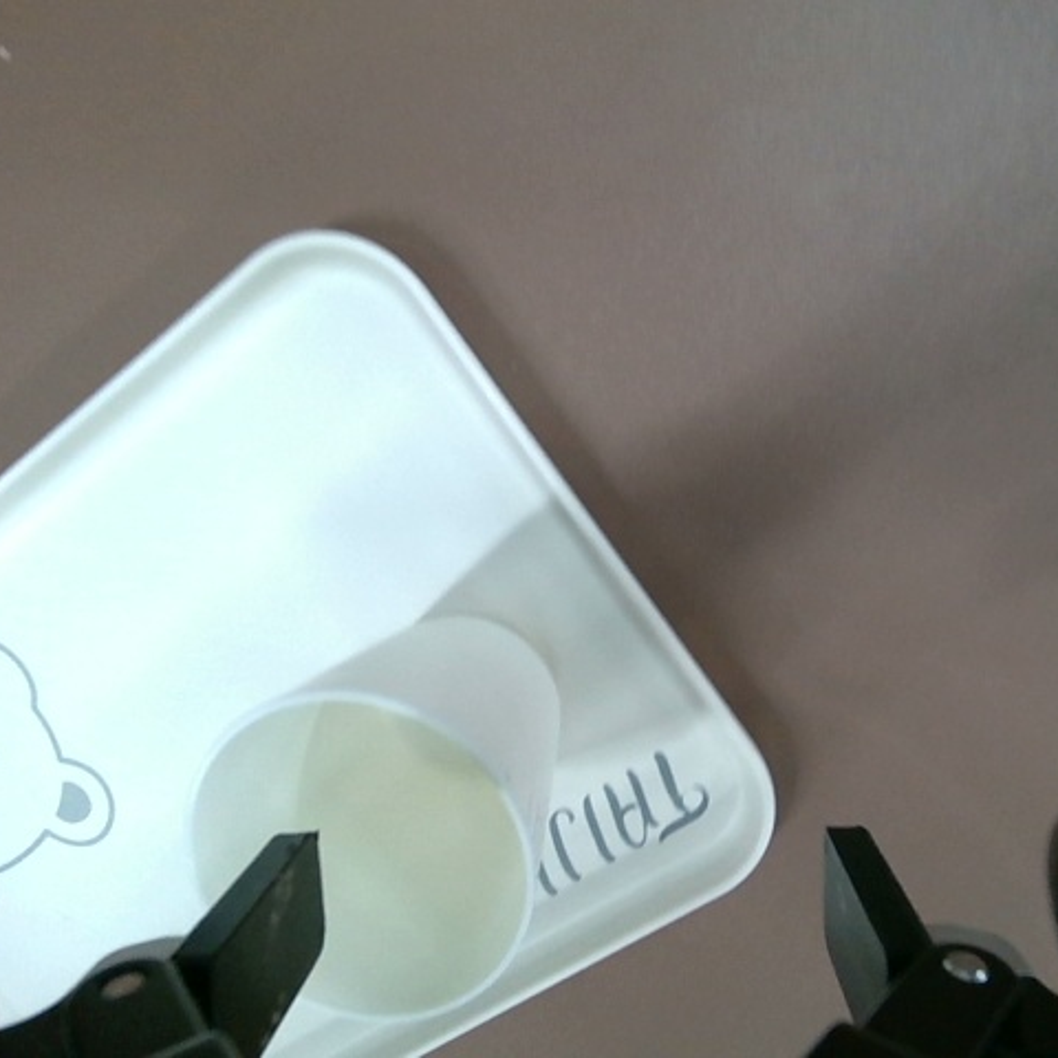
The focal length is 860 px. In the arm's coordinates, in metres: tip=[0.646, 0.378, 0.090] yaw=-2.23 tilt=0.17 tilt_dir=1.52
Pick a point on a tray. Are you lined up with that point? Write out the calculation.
Tray: at (307, 474)
Where the gripper would land: (632, 672)
Gap right in the picture ≈ -0.093 m
Gap up in the picture ≈ 0.058 m
Picture right, in the arm's axes = (cos(yaw), sin(yaw)) = (cos(-2.23), sin(-2.23)) = (-0.612, -0.790)
Picture up, in the arm's axes = (-sin(yaw), cos(yaw)) = (0.790, -0.612)
Move = gap right * picture right + gap up * picture up = -0.093 * (-0.612, -0.790) + 0.058 * (0.790, -0.612) = (0.103, 0.038) m
Goal = tip + move = (0.646, 0.378) + (0.103, 0.038) = (0.749, 0.416) m
Length of the move = sqrt(0.103^2 + 0.038^2) = 0.110 m
Lined up (within 0.02 m)? 0.110 >= 0.02, so no
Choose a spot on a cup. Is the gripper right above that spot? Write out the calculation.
Cup: at (411, 754)
Where the gripper would land: (632, 672)
Gap right in the picture ≈ -0.061 m
Gap up in the picture ≈ -0.019 m
Picture right, in the arm's axes = (cos(yaw), sin(yaw)) = (cos(-2.23), sin(-2.23)) = (-0.612, -0.790)
Picture up, in the arm's axes = (-sin(yaw), cos(yaw)) = (0.790, -0.612)
Move = gap right * picture right + gap up * picture up = -0.061 * (-0.612, -0.790) + (-0.019) * (0.790, -0.612) = (0.022, 0.060) m
Goal = tip + move = (0.646, 0.378) + (0.022, 0.060) = (0.668, 0.438) m
Length of the move = sqrt(0.022^2 + 0.060^2) = 0.064 m
Lined up (within 0.02 m)? 0.064 >= 0.02, so no
